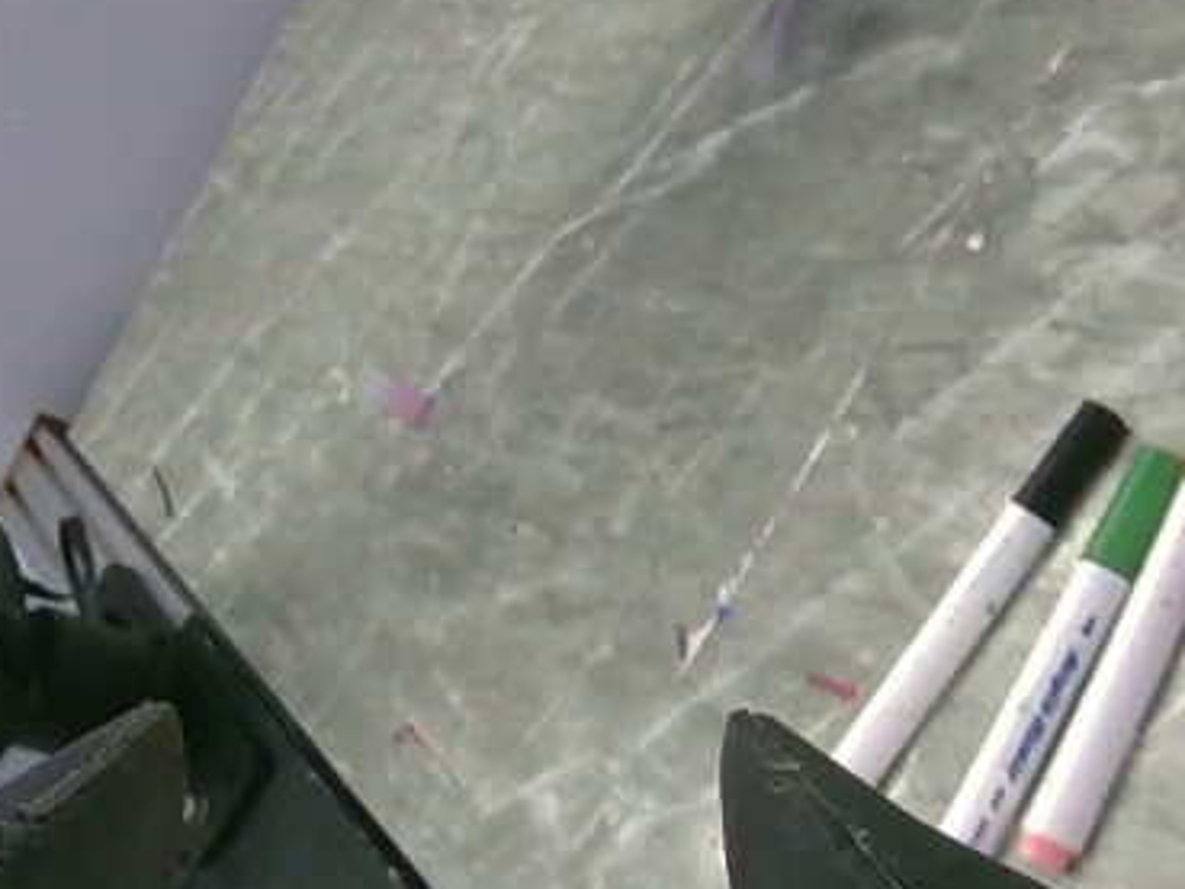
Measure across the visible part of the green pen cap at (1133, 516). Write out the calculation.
Actual size ≈ 3.1 cm
Endpoints: (1108, 567), (1167, 449)
Apparent size = √((1167 - 1108)² + (567 - 449)²) = 132 px
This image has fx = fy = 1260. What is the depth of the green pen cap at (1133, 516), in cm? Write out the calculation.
Depth = focal length · actual size / apparent size = 1260 · 3.1 / 132 = 29.6 cm
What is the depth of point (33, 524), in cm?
74.9
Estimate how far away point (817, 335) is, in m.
0.377
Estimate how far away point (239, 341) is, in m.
0.642
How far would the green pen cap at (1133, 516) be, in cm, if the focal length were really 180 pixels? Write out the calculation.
Depth = focal length · actual size / apparent size = 180 · 3.1 / 132 = 4.2 cm
